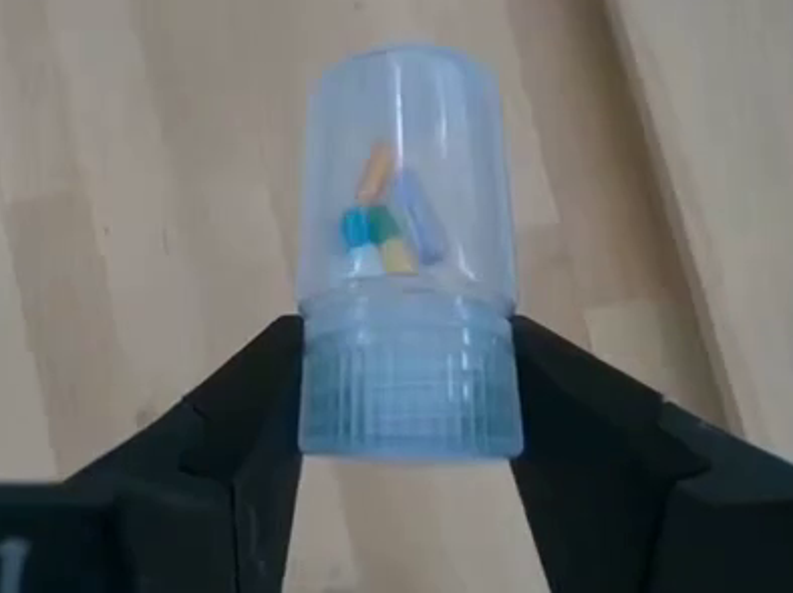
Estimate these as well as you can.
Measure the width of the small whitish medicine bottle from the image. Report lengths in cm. 3.3 cm
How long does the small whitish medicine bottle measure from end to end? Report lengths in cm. 6.3 cm
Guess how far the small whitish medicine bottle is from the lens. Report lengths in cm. 9.3 cm
